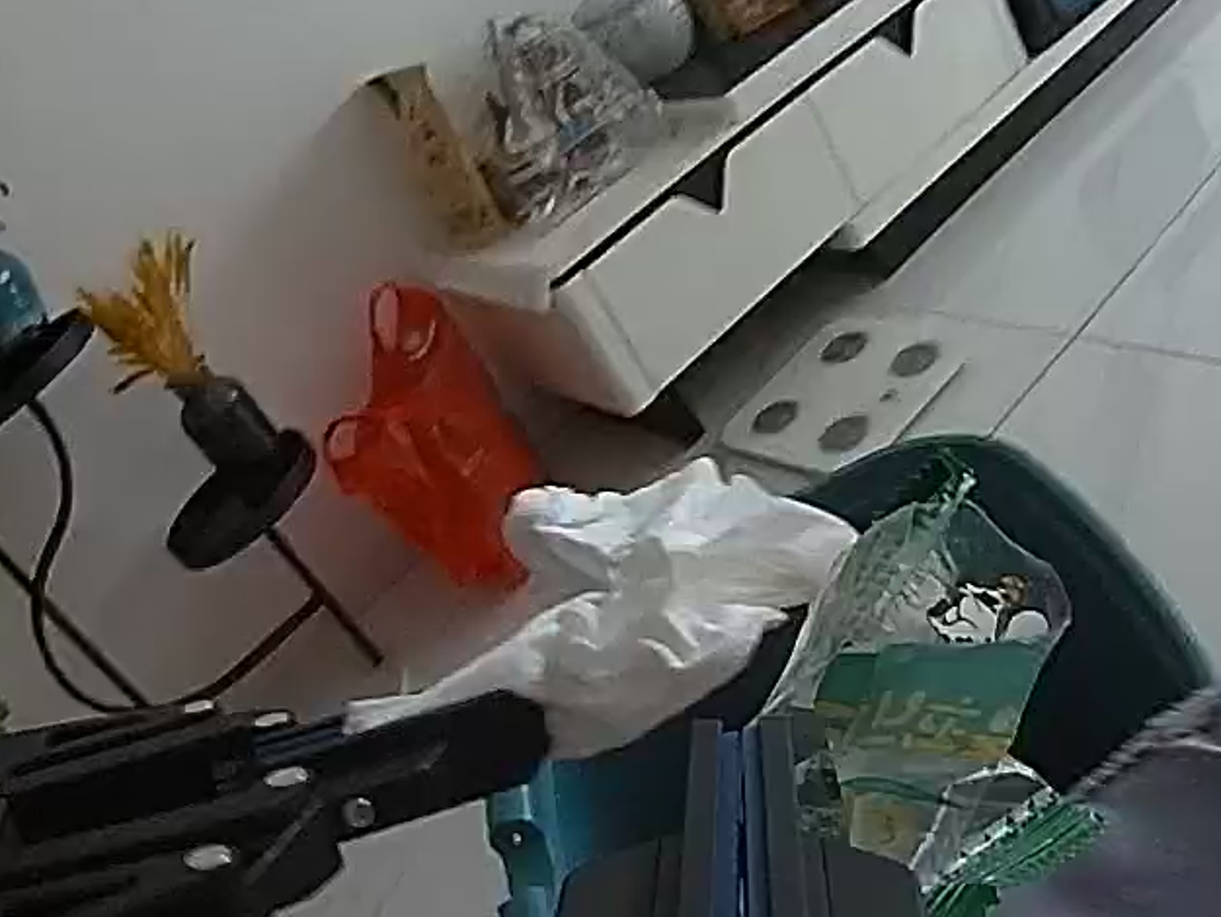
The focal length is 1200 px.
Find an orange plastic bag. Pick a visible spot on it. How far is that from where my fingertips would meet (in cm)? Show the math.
Where the fingertips would meet: pixel (736, 778), depth ≈ 12.9 cm
Orange plastic bag: pixel (437, 449), depth ≈ 153.5 cm
Forward = object depth − fingertip depth = 153.5 − 12.9 = 140.6 cm
Right of the fingertips ≈ -37.8 cm
Down from the fingertips ≈ -3.4 cm
Total distance = √(forward² + right² + down²) = √(140.6² + (-37.8)² + (-3.4)²) = 145.6 cm
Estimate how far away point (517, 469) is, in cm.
164.2
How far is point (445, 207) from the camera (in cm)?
165.8
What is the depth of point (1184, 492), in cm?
122.7
